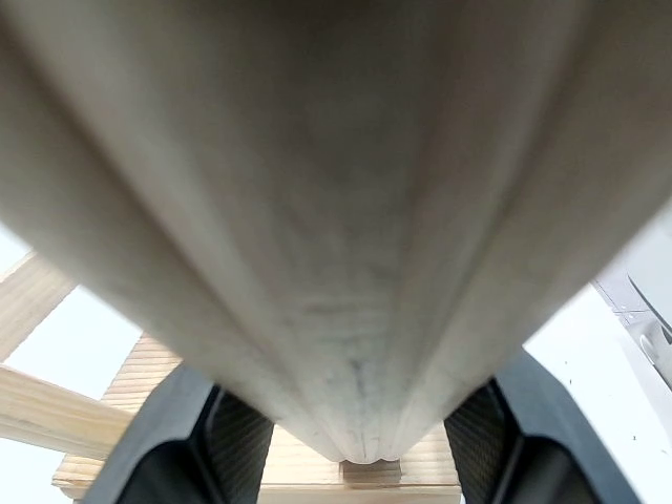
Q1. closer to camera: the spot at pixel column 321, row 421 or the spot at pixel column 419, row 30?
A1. spot at pixel column 419, row 30

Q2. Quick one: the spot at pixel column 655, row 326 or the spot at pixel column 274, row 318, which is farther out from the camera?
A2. spot at pixel column 655, row 326

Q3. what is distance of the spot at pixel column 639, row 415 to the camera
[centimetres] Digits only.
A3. 18.7

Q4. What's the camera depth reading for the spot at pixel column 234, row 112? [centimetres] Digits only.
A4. 3.1

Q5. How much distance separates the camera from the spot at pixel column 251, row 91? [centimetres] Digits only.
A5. 3.0

